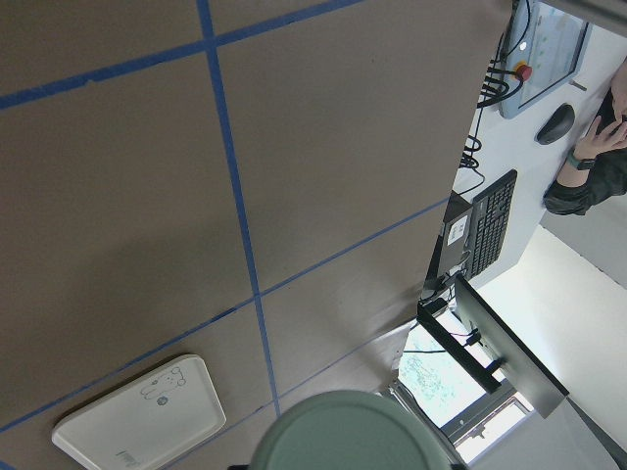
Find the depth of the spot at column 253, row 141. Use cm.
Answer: 49.1 cm
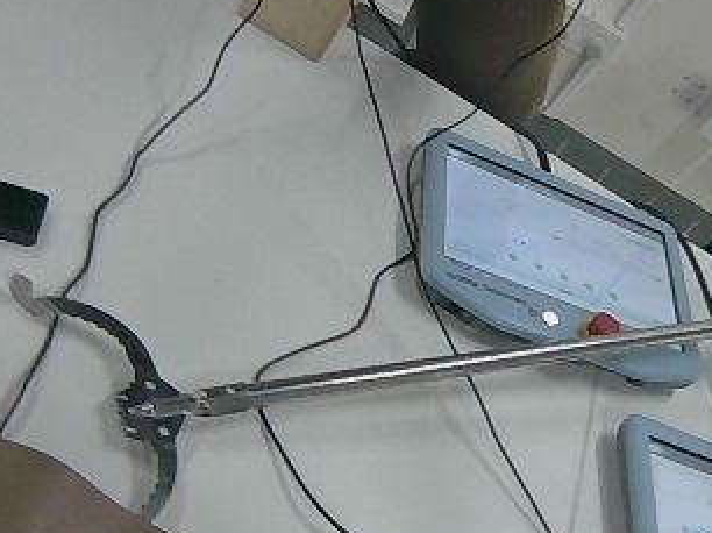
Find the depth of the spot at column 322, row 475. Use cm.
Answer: 77.2 cm
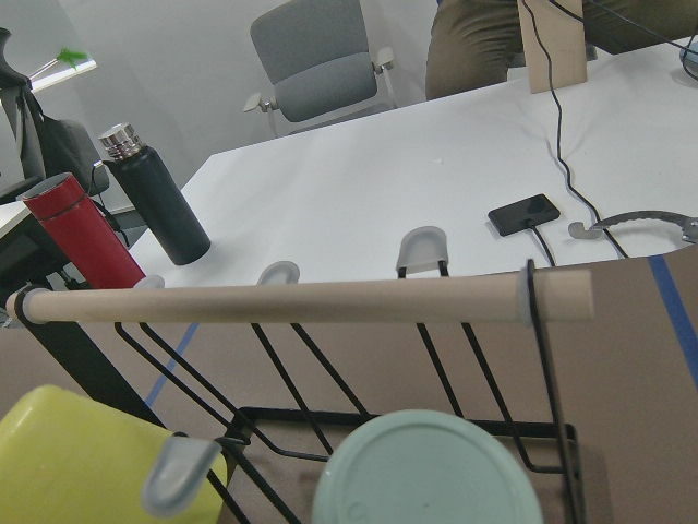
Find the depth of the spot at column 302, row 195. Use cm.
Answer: 88.8 cm
